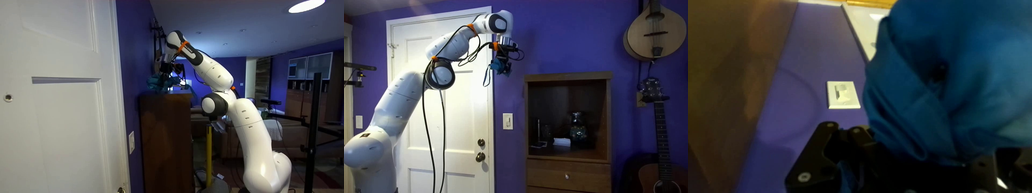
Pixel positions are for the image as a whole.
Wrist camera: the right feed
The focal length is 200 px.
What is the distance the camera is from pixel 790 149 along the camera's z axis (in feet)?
1.25

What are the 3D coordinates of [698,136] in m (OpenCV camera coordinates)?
(-0.162, 0.039, 0.197)

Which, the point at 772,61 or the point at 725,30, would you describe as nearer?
the point at 725,30

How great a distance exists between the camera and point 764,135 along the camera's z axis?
1.302 feet

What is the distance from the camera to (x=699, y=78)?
7.76 inches

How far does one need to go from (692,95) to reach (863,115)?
0.34 metres

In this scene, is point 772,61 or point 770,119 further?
point 772,61

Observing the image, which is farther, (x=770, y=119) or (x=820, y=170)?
(x=770, y=119)

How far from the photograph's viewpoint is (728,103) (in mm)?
265

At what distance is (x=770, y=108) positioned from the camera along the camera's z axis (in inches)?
18.26

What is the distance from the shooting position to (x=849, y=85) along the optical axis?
579 millimetres

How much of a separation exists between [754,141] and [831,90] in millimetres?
229

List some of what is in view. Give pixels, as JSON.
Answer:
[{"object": "blue folded fabric umbrella", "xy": [916, 93]}]

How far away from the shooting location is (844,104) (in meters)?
0.51

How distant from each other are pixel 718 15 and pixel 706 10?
0.03 metres

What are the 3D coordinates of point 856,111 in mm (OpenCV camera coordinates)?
(-11, 35, 495)

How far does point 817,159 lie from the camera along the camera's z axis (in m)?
0.10

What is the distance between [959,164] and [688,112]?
224mm
